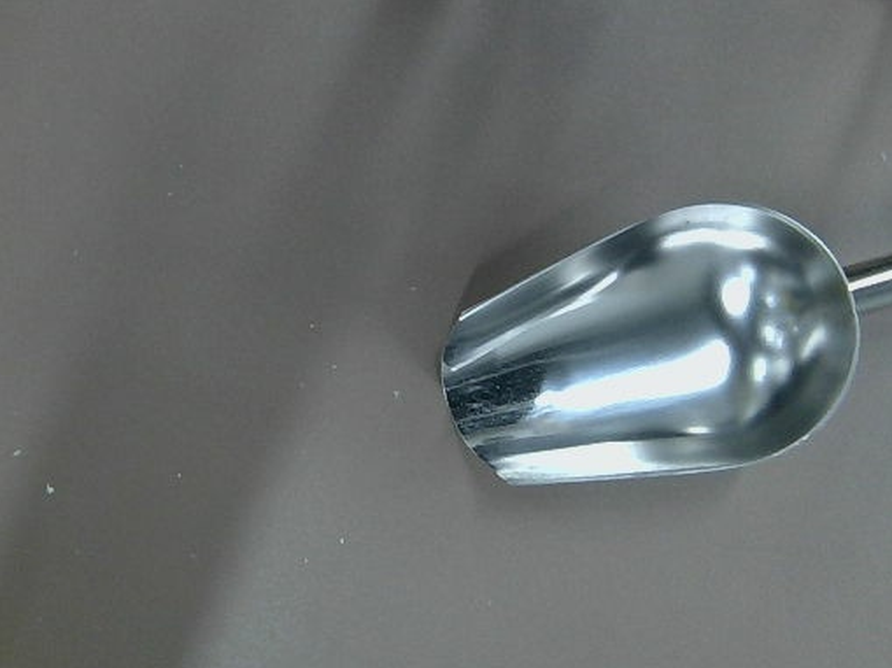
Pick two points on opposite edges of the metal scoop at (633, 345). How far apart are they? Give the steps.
True size ≈ 15.2 cm
Opposite edges: (441, 367), (859, 321)
Apparent size = sqrt((859 - 441)^2 + (367 - 321)^2) = 421 px
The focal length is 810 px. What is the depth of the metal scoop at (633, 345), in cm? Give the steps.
Depth = focal length * true size / apparent size = 810 * 15.2 / 421 = 29.2 cm
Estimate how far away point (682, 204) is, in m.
0.326
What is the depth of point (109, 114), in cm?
32.0
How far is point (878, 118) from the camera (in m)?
0.327
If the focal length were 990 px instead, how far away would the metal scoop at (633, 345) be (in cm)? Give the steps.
Depth = focal length * true size / apparent size = 990 * 15.2 / 421 = 35.7 cm
